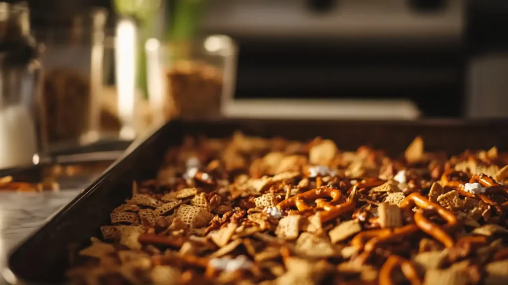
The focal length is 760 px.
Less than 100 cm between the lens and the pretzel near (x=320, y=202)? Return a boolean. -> True
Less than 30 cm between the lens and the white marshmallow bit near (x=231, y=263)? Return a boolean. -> False
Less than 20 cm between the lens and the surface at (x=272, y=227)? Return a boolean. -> False
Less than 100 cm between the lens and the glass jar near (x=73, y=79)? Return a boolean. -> True
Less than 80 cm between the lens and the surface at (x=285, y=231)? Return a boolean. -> True
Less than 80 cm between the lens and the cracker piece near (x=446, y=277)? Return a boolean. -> True
